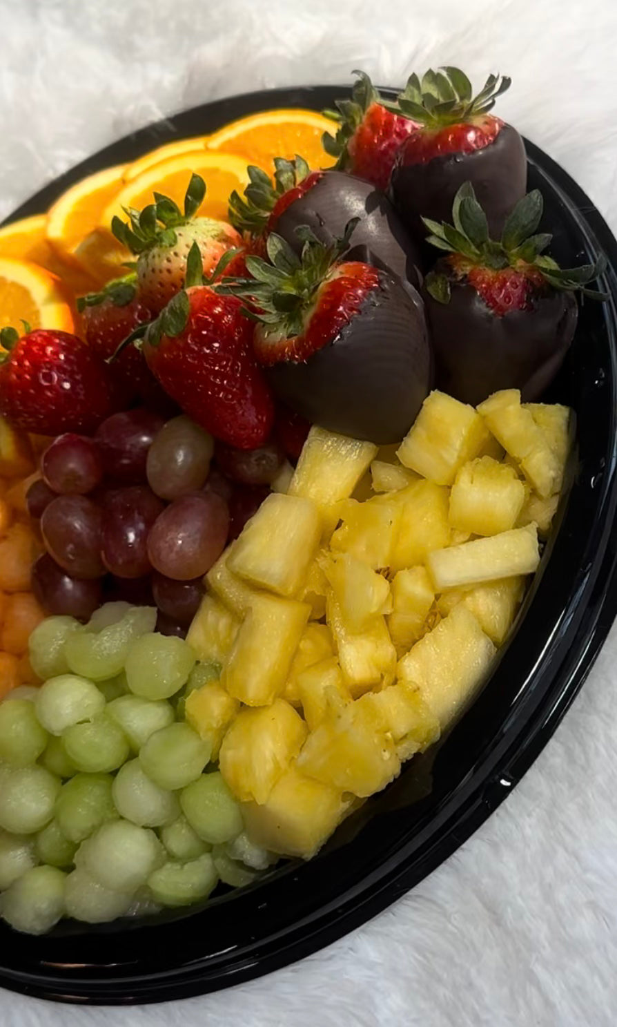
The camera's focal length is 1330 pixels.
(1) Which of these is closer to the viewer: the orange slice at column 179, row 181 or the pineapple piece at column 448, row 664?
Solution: the pineapple piece
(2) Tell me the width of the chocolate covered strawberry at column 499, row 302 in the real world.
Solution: 4.6cm
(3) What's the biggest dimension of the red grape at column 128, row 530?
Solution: 2.6cm
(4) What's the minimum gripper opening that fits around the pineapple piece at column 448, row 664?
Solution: 2.6cm
